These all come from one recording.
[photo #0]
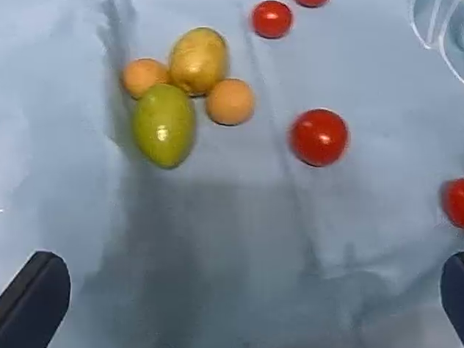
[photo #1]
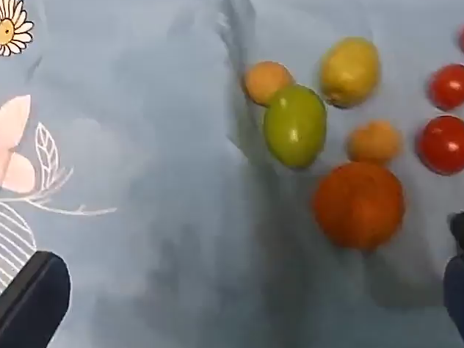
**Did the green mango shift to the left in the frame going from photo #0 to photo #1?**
no

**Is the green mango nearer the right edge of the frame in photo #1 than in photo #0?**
yes

